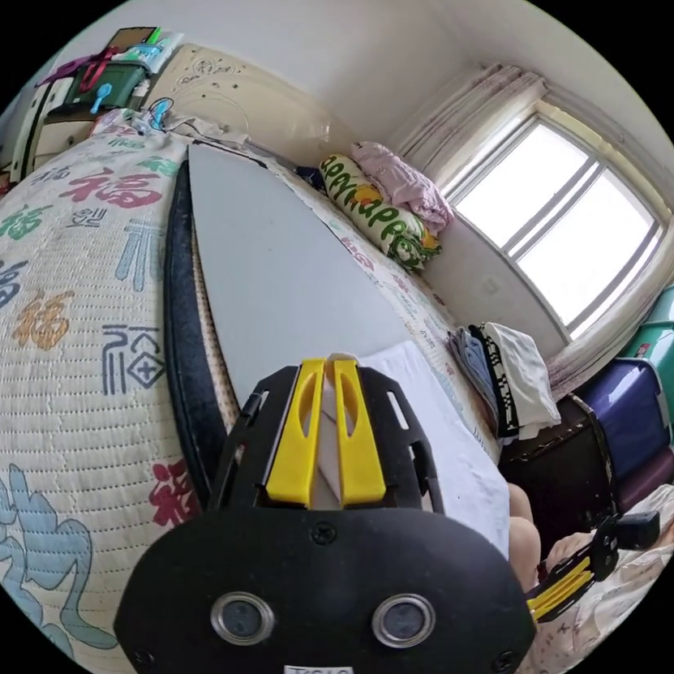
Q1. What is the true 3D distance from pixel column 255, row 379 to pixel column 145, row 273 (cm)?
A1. about 28.7 centimetres

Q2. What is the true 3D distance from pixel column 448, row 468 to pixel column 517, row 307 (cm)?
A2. about 230.6 centimetres

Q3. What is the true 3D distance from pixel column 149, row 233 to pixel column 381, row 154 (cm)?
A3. about 248.5 centimetres

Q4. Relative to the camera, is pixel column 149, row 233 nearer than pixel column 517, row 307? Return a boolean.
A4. true

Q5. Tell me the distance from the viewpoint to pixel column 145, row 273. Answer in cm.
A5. about 31.6 centimetres

